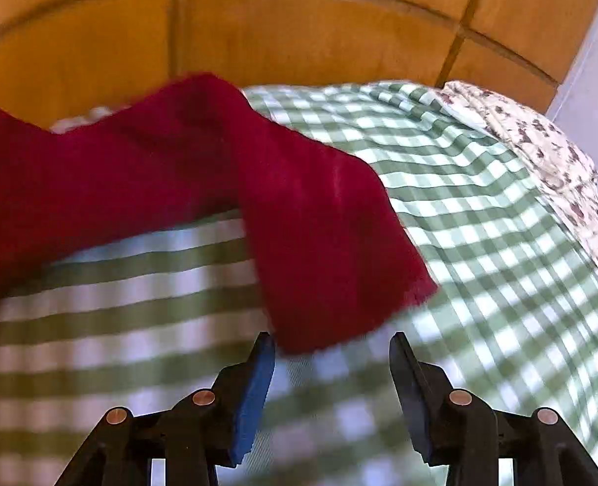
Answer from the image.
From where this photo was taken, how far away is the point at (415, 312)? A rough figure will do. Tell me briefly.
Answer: Roughly 174 millimetres.
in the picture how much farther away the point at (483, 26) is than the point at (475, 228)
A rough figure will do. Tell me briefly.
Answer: I'd say 96 millimetres.
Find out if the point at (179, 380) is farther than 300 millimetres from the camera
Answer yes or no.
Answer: No.
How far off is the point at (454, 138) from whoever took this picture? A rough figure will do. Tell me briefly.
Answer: The depth is 313 millimetres.
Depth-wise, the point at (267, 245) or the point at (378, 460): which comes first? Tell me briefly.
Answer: The closer one is the point at (378, 460).
